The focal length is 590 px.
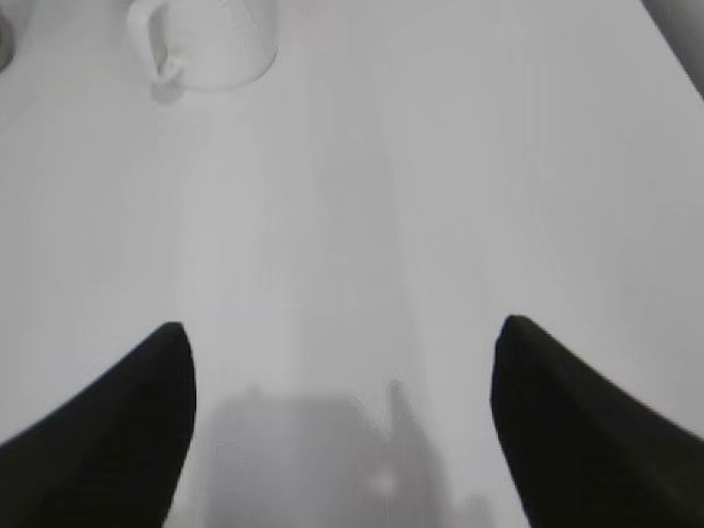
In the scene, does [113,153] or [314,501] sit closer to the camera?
[314,501]

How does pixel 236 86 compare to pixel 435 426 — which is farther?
pixel 236 86

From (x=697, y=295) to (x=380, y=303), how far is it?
0.550ft

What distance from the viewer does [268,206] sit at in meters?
0.345

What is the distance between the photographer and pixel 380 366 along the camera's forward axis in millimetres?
293

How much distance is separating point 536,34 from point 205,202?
0.884 ft

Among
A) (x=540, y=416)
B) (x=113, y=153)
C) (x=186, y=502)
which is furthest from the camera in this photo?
(x=113, y=153)

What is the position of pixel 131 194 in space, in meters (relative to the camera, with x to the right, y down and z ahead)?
(-0.132, -0.042, 0.351)

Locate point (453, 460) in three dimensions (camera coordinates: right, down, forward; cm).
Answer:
(4.6, 8.8, 27.0)

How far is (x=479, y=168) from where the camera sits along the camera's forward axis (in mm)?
360

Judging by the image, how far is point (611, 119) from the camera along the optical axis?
0.381 meters

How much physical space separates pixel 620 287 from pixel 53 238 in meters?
0.313

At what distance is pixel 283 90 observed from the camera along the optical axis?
1.303 feet

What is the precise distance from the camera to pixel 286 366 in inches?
11.52

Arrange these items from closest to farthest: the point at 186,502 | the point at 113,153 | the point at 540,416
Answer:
the point at 540,416, the point at 186,502, the point at 113,153

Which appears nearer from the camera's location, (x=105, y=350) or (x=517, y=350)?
(x=517, y=350)

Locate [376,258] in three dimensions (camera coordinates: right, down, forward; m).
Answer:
(0.014, -0.003, 0.326)

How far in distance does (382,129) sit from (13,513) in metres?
0.338

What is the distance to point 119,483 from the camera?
0.280 ft

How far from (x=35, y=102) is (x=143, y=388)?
14.74 inches

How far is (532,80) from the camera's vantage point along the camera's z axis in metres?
0.400

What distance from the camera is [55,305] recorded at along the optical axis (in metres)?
0.311
